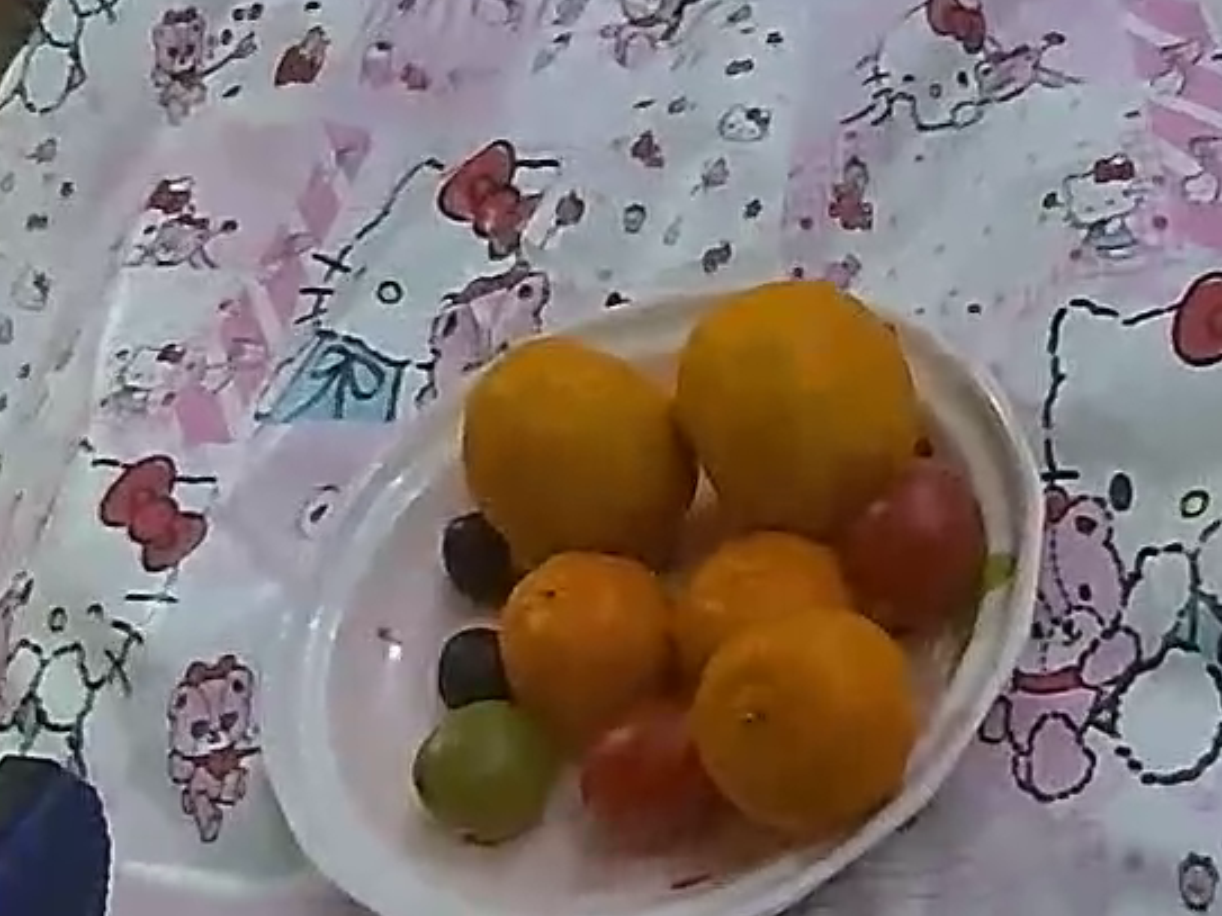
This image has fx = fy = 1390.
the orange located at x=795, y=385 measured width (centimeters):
5.3
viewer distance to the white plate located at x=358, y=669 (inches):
13.9
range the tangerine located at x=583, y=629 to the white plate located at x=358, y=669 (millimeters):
79
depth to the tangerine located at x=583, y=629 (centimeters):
31.0
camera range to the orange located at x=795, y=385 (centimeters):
31.3
